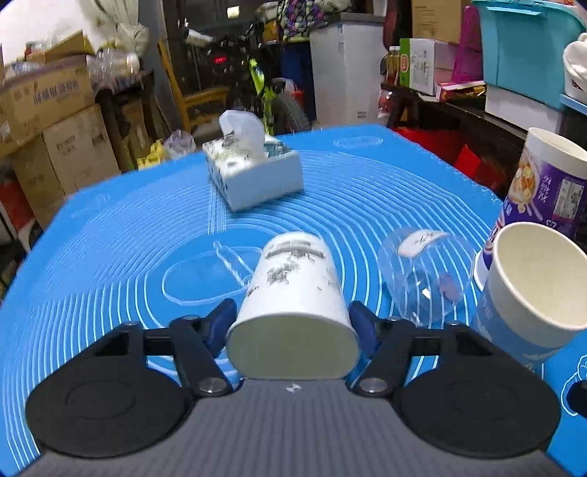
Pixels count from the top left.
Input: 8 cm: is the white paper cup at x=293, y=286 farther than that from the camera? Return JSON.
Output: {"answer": true}
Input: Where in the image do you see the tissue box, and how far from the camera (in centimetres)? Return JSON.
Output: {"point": [253, 172], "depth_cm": 28}
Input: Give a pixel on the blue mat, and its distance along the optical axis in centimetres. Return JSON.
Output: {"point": [109, 257], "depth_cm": 26}
